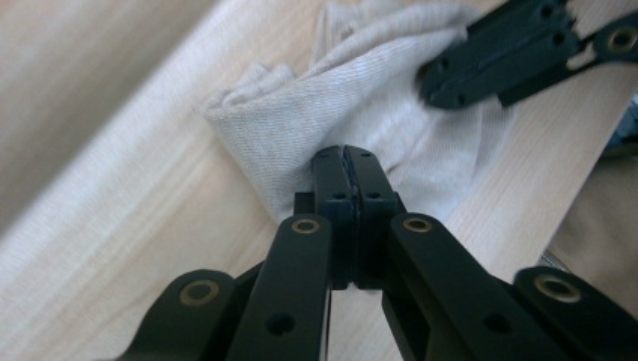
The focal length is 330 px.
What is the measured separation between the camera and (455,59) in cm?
9.6

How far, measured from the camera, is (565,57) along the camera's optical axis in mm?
80

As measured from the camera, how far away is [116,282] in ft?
0.329

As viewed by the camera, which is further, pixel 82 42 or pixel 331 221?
pixel 82 42

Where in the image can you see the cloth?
(361, 97)

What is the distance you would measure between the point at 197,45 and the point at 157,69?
1.5 centimetres

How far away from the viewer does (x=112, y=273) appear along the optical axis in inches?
3.94

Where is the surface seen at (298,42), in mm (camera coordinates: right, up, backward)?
(-7, 49, -116)

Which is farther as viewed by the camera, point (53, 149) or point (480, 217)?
point (480, 217)

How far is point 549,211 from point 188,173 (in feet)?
0.512

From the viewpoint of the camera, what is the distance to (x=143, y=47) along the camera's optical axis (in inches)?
4.01

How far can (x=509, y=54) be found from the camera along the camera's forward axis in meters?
0.086

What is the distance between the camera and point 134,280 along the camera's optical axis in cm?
10.2

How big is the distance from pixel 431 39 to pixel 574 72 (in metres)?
0.038

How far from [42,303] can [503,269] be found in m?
0.169

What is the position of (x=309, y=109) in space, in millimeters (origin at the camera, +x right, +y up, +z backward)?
(-3, 18, -83)

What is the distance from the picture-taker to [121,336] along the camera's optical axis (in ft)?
0.331

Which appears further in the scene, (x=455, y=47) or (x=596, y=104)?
(x=596, y=104)
